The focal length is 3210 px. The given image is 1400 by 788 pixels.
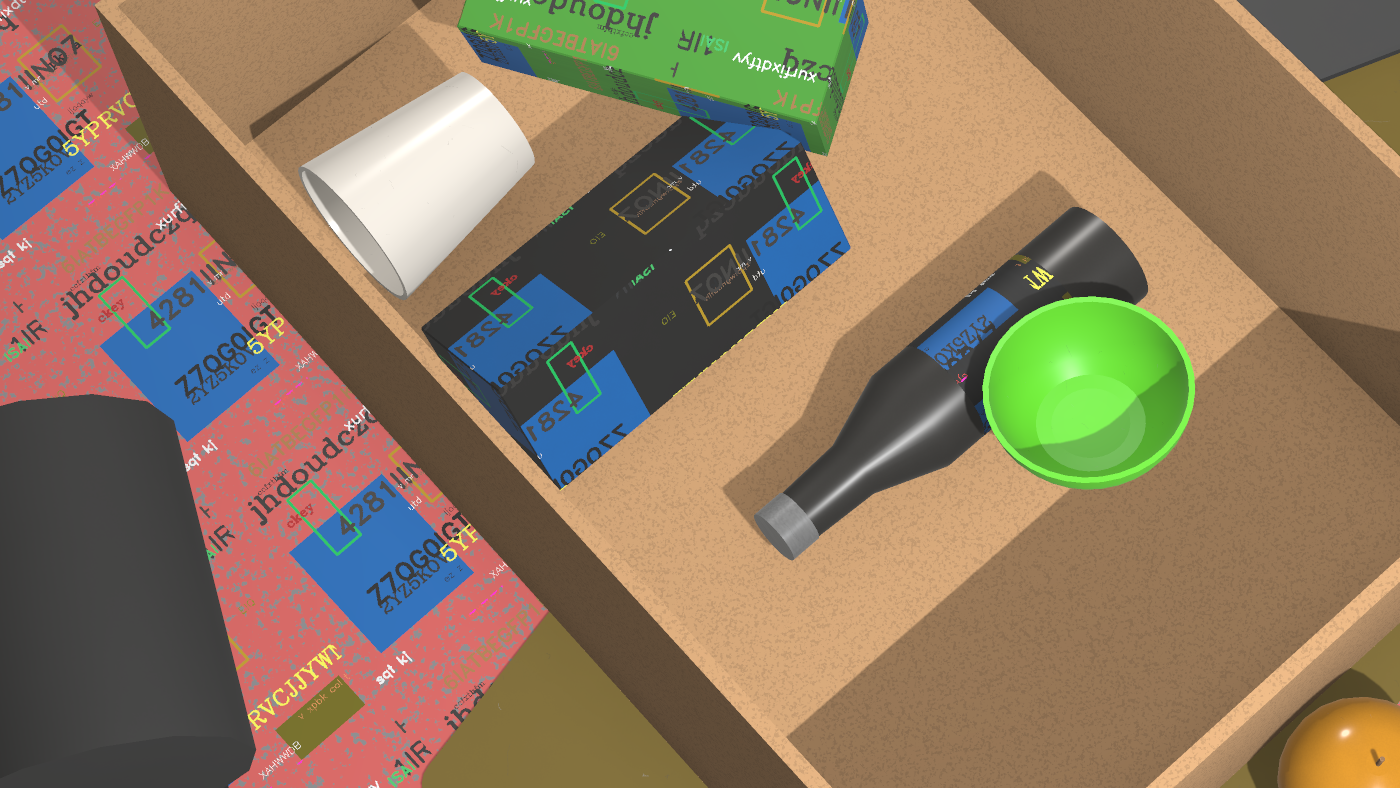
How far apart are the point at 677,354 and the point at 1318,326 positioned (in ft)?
1.09

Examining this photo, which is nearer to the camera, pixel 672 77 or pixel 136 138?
pixel 672 77

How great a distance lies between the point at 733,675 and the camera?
5.289 ft

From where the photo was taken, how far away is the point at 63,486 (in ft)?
3.28

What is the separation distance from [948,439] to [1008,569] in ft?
0.26

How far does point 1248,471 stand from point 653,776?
1.127 feet

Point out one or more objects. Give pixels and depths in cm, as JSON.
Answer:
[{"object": "bowl", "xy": [1089, 392], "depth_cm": 161.3}, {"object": "cup", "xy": [419, 180], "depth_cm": 161.7}]

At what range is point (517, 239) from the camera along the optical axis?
1.69 metres

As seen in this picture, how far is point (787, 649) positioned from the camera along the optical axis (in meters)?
1.62

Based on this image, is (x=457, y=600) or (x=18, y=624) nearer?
(x=18, y=624)

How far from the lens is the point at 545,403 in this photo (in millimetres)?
1572

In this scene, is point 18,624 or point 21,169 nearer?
point 18,624

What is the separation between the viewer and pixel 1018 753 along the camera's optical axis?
1.60 meters

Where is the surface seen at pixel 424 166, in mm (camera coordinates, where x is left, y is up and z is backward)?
(139, 115, -1619)

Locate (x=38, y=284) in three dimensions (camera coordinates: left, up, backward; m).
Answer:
(0.348, 0.058, -1.689)

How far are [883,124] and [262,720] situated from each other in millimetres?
454

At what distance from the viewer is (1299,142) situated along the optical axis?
5.002 feet

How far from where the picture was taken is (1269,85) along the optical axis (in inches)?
59.42
